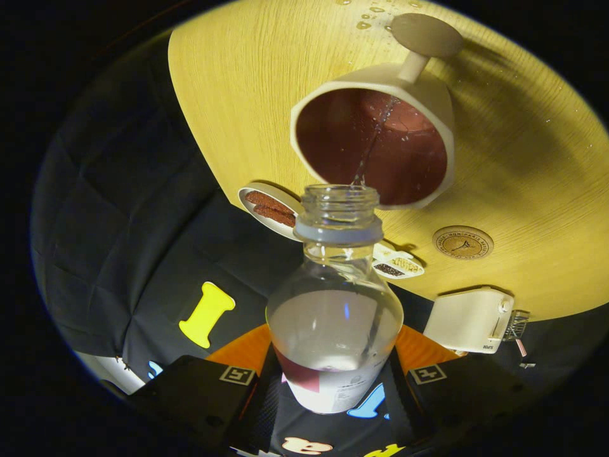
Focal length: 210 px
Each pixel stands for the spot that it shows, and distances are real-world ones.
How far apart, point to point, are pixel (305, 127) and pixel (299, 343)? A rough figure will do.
13 cm.
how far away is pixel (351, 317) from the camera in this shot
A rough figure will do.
7 cm.
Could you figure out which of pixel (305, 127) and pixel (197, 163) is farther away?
Pixel (197, 163).
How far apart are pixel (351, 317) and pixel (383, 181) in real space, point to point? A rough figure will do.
11 cm.
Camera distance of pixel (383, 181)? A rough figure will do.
14 cm.
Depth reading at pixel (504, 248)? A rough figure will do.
19 cm.
